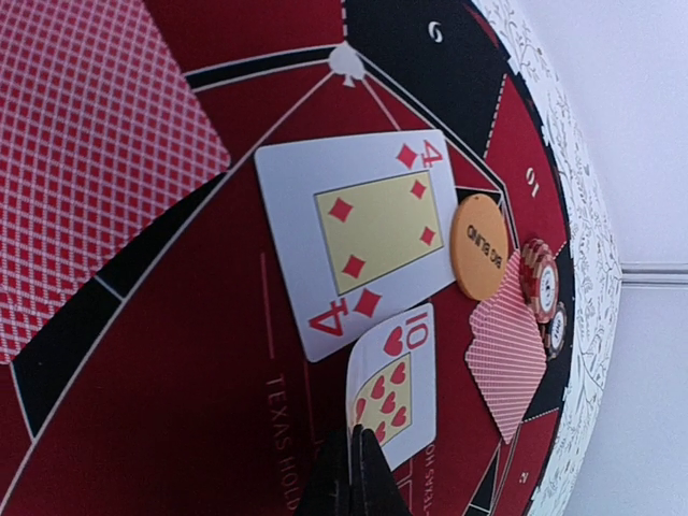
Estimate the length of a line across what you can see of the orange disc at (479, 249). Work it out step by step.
Actual span ≈ 4.7 cm
Endpoints: (479, 195), (479, 300)
Span in pixels = 300 − 195 = 105 px
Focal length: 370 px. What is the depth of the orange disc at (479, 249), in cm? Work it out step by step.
Depth = focal length × actual span / span in pixels = 370 × 4.7 / 105 = 16.6 cm
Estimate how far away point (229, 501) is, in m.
0.085
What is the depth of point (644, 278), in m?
0.481
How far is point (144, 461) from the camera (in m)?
0.072
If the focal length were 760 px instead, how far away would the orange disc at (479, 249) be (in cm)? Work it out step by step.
Depth = focal length × actual span / span in pixels = 760 × 4.7 / 105 = 34.0 cm
